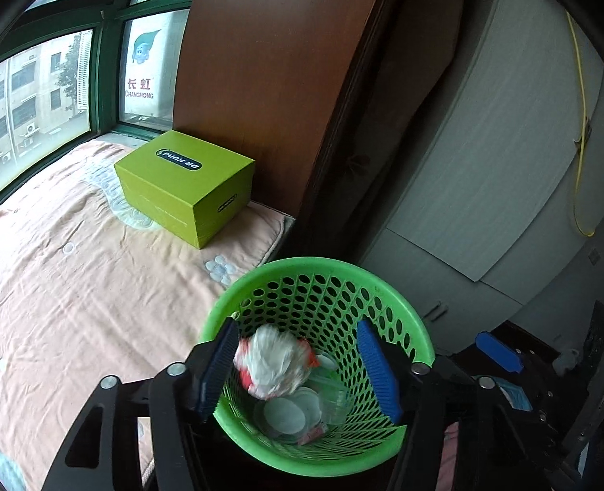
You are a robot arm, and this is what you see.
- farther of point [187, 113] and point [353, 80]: Point [187, 113].
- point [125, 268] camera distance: 28.1 centimeters.
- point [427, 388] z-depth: 6.2 centimeters.
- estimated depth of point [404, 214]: 60.6 centimeters.
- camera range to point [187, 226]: 31.2 centimeters.
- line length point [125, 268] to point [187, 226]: 11.3 centimeters.
